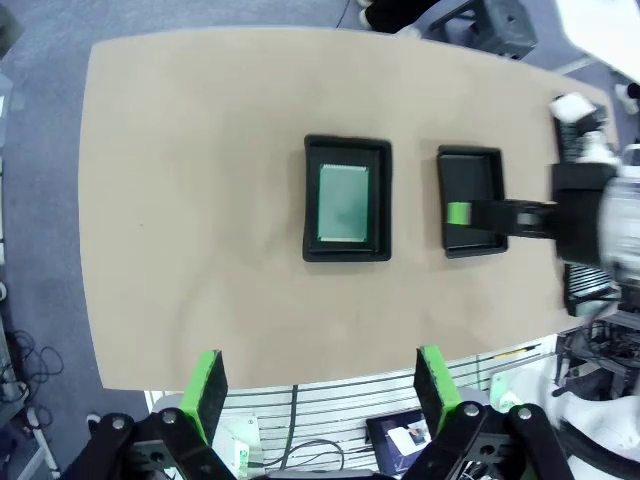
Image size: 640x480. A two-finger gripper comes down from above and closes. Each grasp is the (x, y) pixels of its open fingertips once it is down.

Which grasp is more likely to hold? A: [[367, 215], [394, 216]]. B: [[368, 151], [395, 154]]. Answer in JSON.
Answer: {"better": "A", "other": "off_balance"}

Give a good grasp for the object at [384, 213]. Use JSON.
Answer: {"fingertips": [[297, 197], [321, 197]]}

